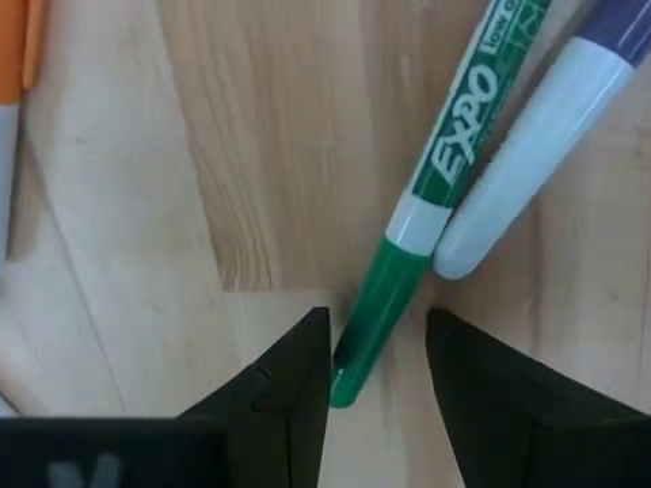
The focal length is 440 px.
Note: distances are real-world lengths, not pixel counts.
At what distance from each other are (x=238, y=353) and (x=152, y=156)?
0.166ft

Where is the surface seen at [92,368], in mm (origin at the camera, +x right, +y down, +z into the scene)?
(-65, 35, 124)

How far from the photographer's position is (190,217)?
0.322 feet

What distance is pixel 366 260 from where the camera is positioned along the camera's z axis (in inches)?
3.64

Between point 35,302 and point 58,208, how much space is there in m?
0.031

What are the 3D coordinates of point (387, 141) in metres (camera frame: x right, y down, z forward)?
(0.011, -0.019, 0.082)

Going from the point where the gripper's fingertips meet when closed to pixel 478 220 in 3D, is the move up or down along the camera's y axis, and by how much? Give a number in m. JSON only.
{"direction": "up", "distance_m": 0.023}

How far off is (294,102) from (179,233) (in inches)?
1.59

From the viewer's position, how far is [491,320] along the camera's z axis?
0.297 ft

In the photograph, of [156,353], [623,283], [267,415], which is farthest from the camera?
[156,353]

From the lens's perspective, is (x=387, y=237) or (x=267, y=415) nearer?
(x=267, y=415)

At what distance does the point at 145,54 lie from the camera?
0.284ft

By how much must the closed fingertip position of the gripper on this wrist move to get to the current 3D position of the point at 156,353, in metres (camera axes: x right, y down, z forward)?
(-0.058, 0.009, 0.007)

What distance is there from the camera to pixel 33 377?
0.429ft

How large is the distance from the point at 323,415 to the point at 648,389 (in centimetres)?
6.8

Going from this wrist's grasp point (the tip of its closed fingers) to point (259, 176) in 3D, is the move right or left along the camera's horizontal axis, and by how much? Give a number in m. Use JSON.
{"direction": "left", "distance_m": 0.027}

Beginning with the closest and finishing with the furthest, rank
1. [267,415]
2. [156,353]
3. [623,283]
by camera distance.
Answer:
[267,415]
[623,283]
[156,353]

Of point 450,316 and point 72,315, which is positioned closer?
point 450,316

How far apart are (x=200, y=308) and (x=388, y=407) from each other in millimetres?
51

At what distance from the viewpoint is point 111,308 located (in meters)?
0.113

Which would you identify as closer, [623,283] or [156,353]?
[623,283]

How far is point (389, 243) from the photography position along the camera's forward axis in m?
0.083

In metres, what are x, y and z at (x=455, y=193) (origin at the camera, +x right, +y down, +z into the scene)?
(0.023, -0.009, 0.076)

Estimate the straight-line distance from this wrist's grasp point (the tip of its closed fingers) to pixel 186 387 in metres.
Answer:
0.055

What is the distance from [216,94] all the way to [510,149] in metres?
0.056

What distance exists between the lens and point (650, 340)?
0.276 feet

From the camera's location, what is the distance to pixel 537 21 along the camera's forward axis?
0.067 meters
